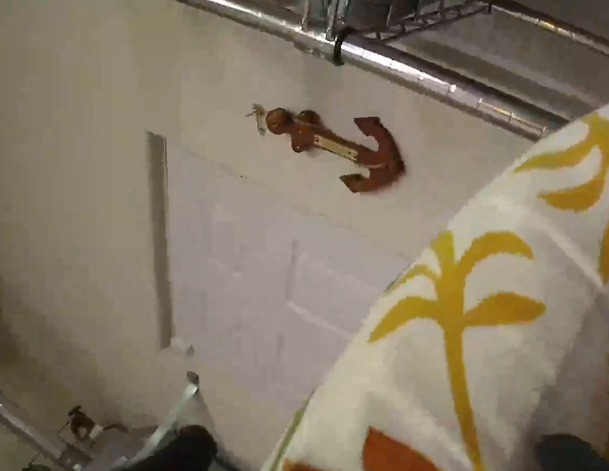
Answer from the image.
**How far is the spot at 10,53 beyond the spot at 456,39 as seen from the camera?
a) 137 centimetres
b) 71 centimetres**
b) 71 centimetres

**If I drew a straight line from the spot at 104,338 to the spot at 434,148, how long would it be?
a) 633 centimetres
b) 324 centimetres
c) 1237 centimetres
d) 166 centimetres**
d) 166 centimetres

**The spot at 434,148 or the spot at 272,183: which one is farther away from the camera?
a) the spot at 272,183
b) the spot at 434,148**
a) the spot at 272,183

**How far is the spot at 272,183 away from the spot at 257,142?
a) 5 centimetres
b) 2 centimetres
c) 10 centimetres
d) 3 centimetres**
c) 10 centimetres

